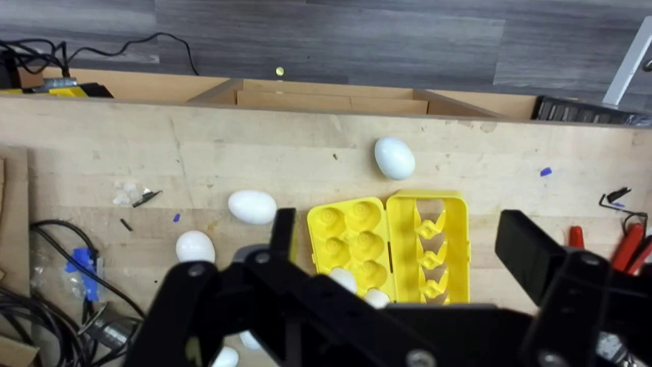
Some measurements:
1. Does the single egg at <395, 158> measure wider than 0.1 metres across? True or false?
false
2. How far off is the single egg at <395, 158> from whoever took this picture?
18.7 inches
